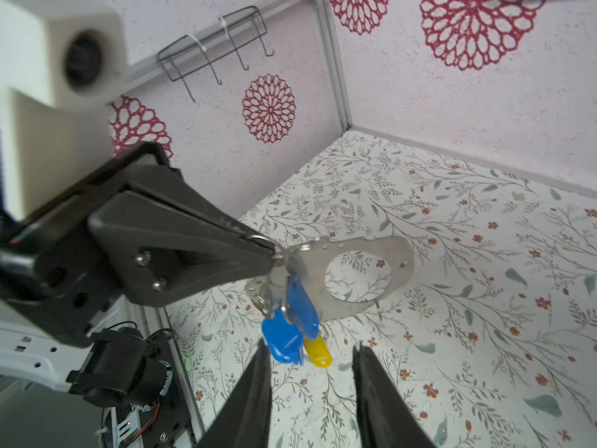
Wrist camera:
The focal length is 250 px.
Give me the range from the camera to point <319, 250>. Answer: 143 millimetres
Point <186, 70> and point <319, 250>: distance? Answer: 576 millimetres
How far off is point <134, 391> from whoever took this picture? Answer: 399 millimetres
If I'm looking through this camera, how far away is point <354, 228>? Answer: 546 millimetres
